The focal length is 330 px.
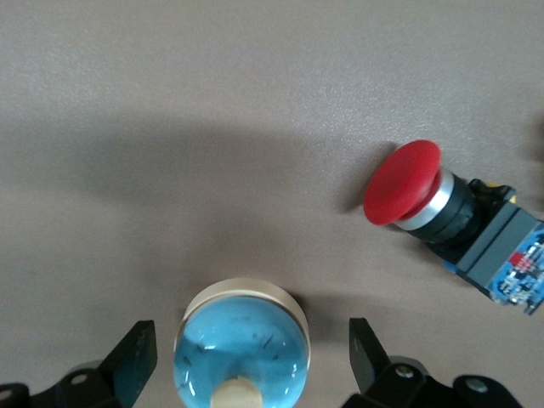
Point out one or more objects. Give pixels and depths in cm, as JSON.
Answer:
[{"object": "bell", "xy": [242, 358], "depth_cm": 12.7}, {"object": "red button", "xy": [404, 183], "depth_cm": 11.9}]

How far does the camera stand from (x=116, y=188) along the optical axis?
150 mm

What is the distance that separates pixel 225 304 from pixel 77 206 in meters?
0.083

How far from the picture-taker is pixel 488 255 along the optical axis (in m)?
0.124

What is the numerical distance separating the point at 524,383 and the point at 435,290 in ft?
0.236

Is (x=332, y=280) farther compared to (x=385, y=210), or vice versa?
(x=332, y=280)

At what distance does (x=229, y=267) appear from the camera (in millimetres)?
157

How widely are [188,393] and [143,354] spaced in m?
0.025

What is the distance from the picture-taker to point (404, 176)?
0.121m

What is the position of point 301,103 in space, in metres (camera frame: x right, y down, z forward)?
(0.012, -0.044, 0.142)

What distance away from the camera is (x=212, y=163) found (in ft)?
0.483

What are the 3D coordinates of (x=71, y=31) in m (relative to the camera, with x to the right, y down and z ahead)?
(-0.085, -0.073, 0.137)

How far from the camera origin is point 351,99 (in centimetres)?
14.2

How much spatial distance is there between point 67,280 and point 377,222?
0.147 meters

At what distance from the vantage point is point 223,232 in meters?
0.153

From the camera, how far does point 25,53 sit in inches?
5.47

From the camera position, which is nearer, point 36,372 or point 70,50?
point 70,50

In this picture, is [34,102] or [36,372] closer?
[34,102]
